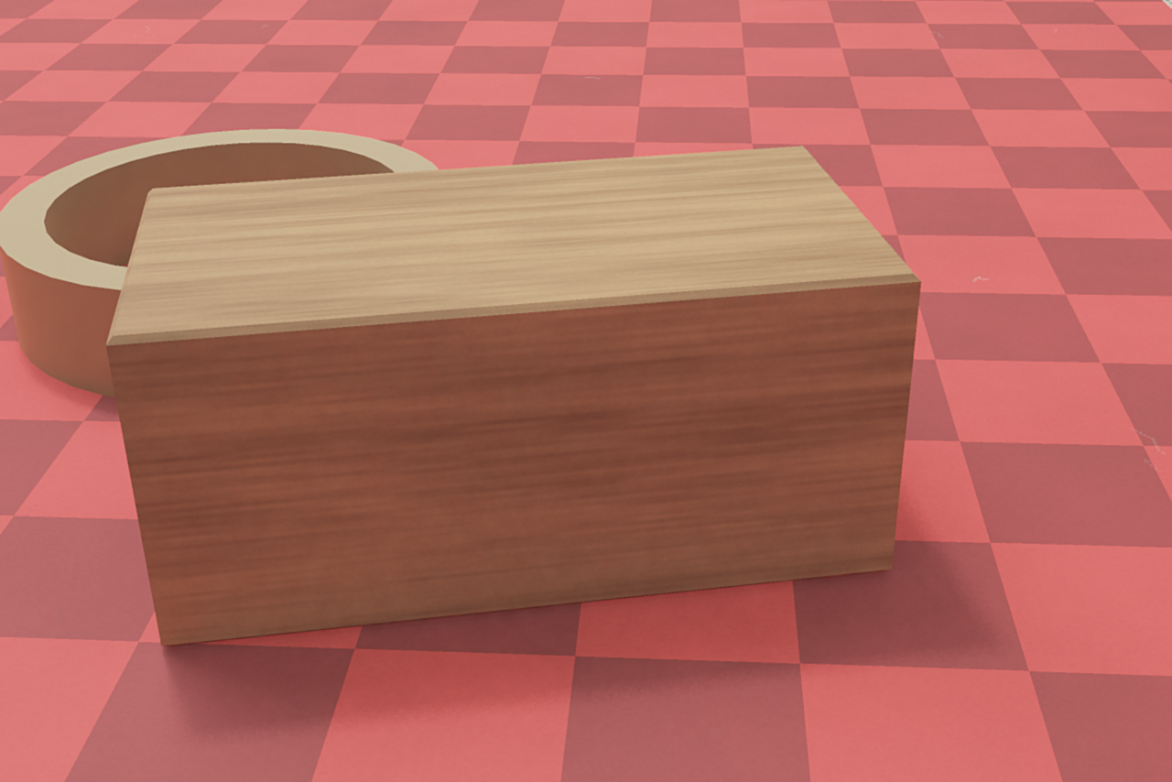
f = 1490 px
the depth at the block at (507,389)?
Approximately 8.4 inches
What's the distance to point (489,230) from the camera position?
Approximately 9.1 inches
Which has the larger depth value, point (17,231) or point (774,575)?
Point (17,231)
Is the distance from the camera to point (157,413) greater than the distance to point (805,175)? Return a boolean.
False
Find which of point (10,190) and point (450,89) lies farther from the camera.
Point (450,89)
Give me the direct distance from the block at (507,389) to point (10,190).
Approximately 9.4 inches
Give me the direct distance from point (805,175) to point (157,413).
Approximately 4.5 inches
